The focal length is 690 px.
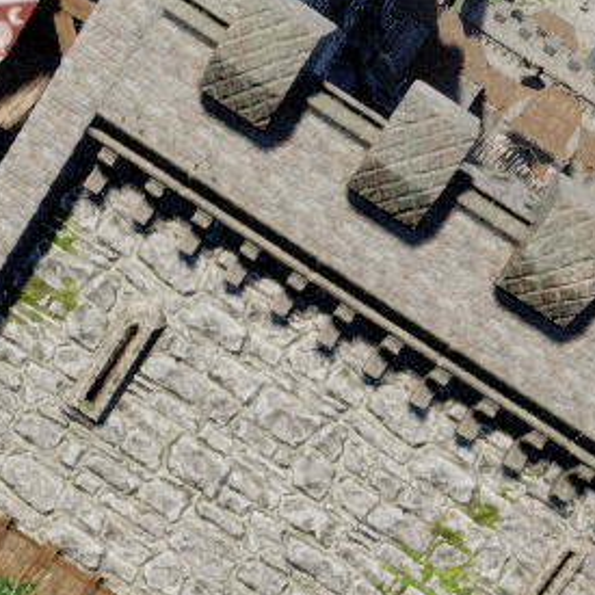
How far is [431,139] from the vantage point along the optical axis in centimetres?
1105

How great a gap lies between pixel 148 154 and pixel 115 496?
6404 mm

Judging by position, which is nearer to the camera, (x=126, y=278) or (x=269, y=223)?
(x=269, y=223)

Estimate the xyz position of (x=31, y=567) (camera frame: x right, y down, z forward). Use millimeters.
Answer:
(-4987, 5016, 13267)

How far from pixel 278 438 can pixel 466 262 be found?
467 cm

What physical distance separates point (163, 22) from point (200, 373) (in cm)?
623

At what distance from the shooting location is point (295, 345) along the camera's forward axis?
1267cm

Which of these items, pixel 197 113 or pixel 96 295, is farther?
pixel 96 295

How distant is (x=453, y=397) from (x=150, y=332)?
5.61m

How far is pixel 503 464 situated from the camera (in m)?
12.8

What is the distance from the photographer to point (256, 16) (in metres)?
10.9

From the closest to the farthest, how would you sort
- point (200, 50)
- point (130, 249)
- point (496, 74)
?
point (200, 50)
point (130, 249)
point (496, 74)

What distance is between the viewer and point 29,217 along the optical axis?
12.1 m

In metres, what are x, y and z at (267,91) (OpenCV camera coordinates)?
(-0.51, -3.38, 11.12)

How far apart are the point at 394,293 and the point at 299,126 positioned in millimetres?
3288

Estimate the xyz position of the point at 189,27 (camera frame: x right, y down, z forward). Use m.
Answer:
(-1.85, -4.60, 11.46)

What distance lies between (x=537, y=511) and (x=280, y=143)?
8.05m

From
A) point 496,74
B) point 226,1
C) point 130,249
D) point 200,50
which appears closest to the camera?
point 200,50

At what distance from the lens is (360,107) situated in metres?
11.6

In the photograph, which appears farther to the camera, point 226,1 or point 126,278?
point 226,1

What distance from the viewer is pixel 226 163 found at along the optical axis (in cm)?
1180

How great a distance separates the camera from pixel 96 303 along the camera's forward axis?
12.8 meters

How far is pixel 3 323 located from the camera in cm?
1292
